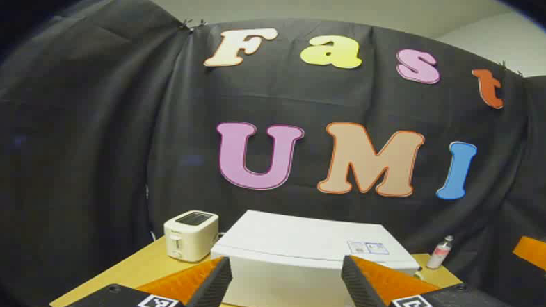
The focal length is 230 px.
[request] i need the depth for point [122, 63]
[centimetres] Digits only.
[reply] 57
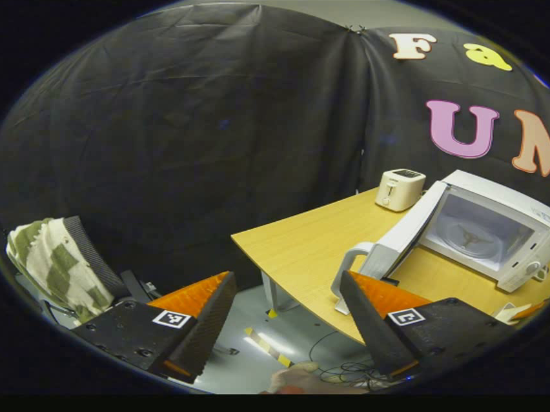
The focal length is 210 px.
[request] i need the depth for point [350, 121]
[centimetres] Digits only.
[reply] 78
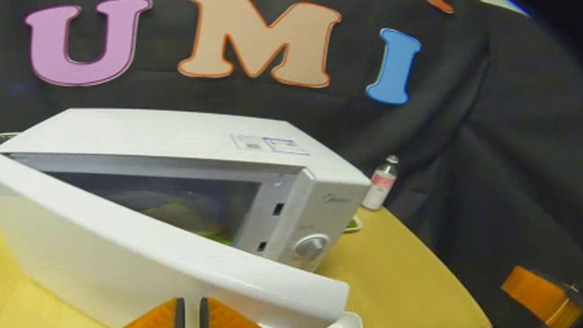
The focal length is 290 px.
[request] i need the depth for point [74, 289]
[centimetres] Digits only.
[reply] 19
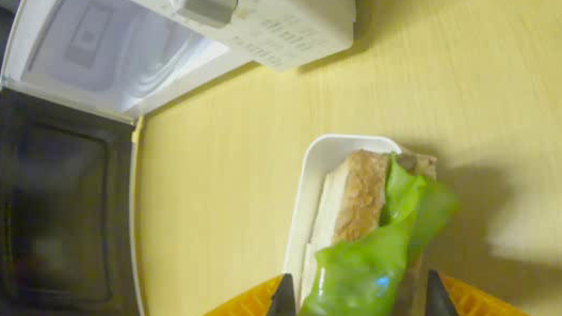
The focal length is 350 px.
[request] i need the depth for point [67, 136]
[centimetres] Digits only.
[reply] 43
